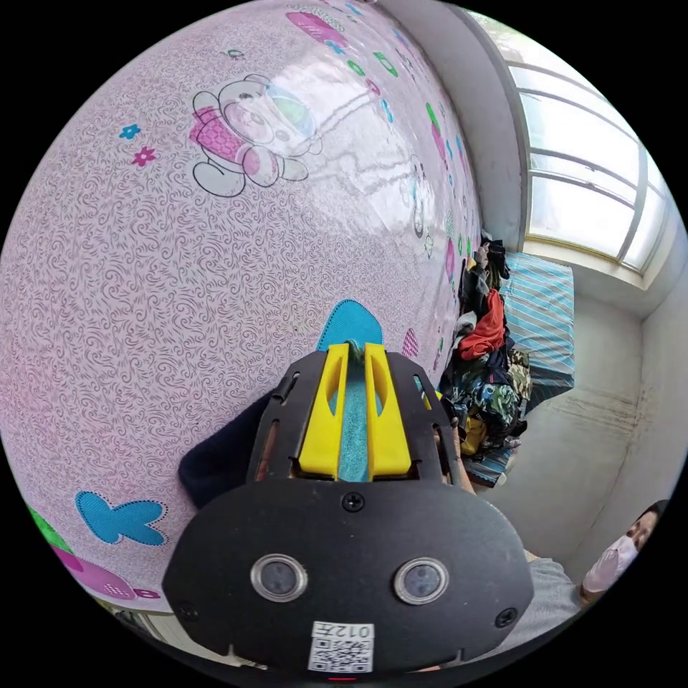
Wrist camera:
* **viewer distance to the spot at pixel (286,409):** 8.1 cm
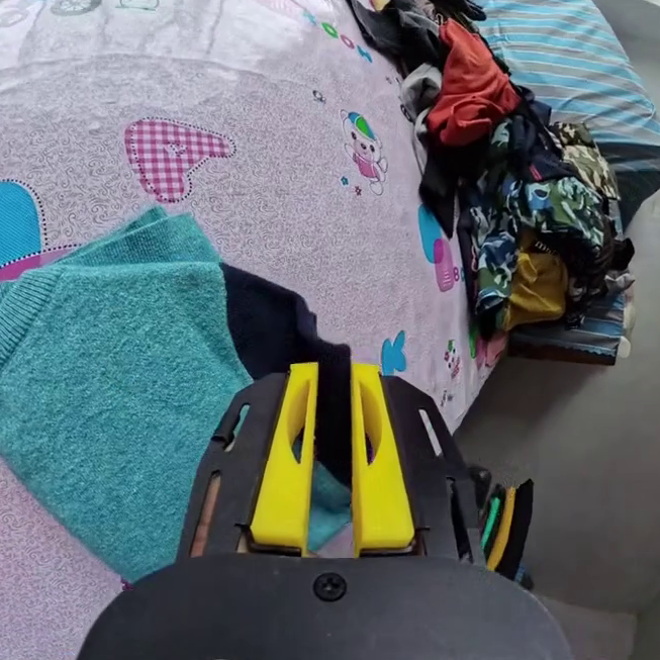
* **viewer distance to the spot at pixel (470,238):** 70.4 cm
